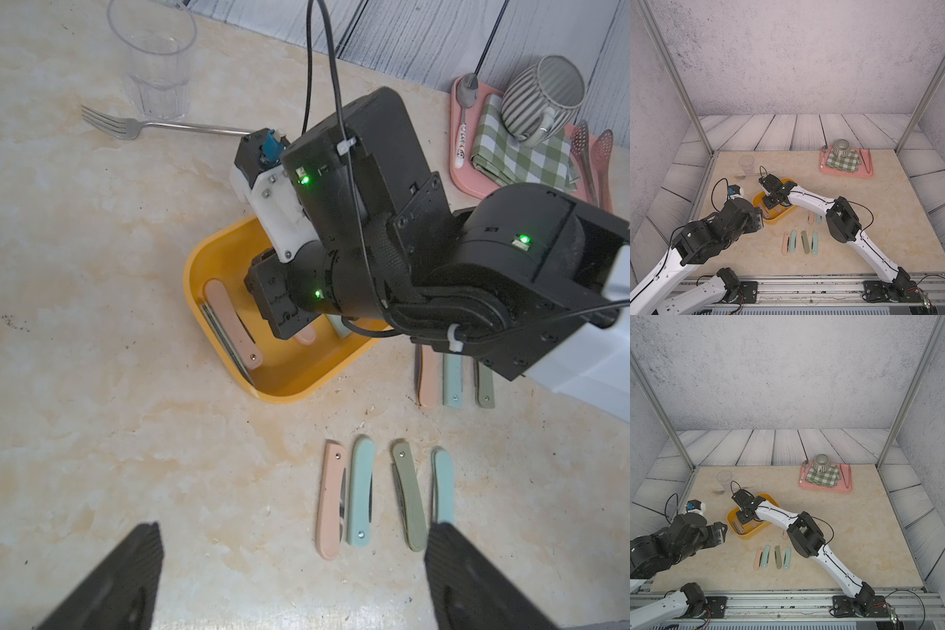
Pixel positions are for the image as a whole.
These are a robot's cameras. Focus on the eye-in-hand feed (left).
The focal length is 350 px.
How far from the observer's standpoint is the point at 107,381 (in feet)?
0.999

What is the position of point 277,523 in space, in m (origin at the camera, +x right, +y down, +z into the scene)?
(-0.036, 0.181, 0.319)

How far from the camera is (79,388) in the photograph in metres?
0.295

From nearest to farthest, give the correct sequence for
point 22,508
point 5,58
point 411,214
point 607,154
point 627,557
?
point 411,214 < point 22,508 < point 5,58 < point 627,557 < point 607,154

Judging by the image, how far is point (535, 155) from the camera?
0.612 meters

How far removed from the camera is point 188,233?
37.7cm

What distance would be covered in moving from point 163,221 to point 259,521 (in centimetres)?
29.9

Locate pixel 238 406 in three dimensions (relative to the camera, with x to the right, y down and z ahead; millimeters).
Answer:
(-77, 85, 338)

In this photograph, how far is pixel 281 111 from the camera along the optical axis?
481 mm

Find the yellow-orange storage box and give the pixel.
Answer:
(204, 261)

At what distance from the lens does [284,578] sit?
307mm

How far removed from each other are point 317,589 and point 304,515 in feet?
0.195

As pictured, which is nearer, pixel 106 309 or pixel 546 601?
pixel 106 309

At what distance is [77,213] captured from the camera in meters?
0.340

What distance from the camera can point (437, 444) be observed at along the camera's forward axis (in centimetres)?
40.7

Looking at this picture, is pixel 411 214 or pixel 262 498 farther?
pixel 262 498

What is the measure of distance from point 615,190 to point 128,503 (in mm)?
880

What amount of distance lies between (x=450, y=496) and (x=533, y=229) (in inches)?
11.86
